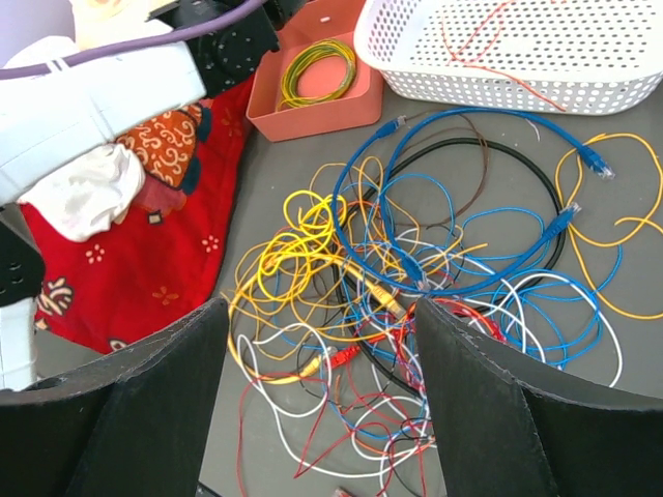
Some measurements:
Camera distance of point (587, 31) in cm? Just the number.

47.5

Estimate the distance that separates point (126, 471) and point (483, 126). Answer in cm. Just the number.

50.6

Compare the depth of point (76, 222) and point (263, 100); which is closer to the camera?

point (76, 222)

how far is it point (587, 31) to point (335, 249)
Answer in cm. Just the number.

39.5

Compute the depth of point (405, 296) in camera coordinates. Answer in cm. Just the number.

43.9

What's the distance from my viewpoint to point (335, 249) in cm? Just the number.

48.7

